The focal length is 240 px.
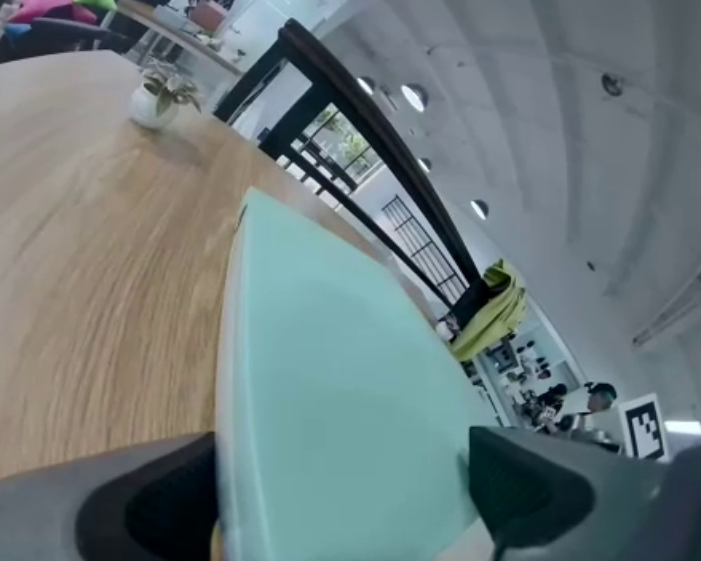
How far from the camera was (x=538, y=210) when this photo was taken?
15.211 ft

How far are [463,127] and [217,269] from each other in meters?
6.41

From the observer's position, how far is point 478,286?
1.10 metres

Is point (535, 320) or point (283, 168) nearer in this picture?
point (283, 168)

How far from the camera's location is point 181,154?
25.1 centimetres

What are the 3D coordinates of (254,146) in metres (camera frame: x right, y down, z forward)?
(-0.208, -0.300, 0.489)

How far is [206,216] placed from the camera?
222mm

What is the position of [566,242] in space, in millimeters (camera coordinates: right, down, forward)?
(4611, -971, 4203)

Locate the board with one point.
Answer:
[336,393]

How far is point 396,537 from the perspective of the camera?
6.2 centimetres

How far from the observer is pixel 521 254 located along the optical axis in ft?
18.10

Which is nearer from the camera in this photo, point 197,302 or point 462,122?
point 197,302

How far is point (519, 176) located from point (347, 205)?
5.61m

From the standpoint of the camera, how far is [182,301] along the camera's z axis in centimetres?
14.6

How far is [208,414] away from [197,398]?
1.1cm

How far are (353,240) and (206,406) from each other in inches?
20.63

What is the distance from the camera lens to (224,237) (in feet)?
0.74

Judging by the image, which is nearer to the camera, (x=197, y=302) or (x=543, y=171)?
(x=197, y=302)
